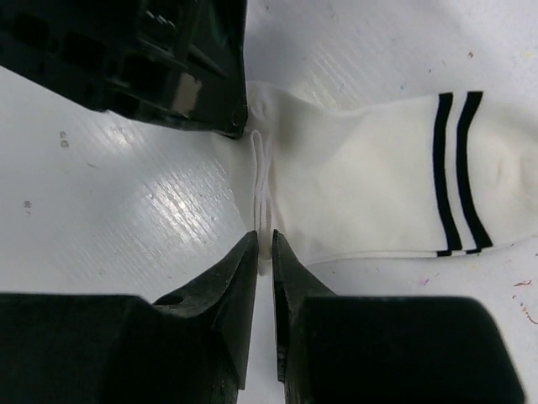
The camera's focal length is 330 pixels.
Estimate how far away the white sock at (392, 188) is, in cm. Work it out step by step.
Real span: about 7.8 cm
Endpoints: (392, 103), (392, 256)
Span in pixels = 256 - 103 = 153 px
Distance from the camera = focal length * real span / span in pixels = 330 * 7.8 / 153 = 16.8 cm
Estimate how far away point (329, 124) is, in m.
0.168
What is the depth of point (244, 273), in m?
0.110
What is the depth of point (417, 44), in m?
0.169
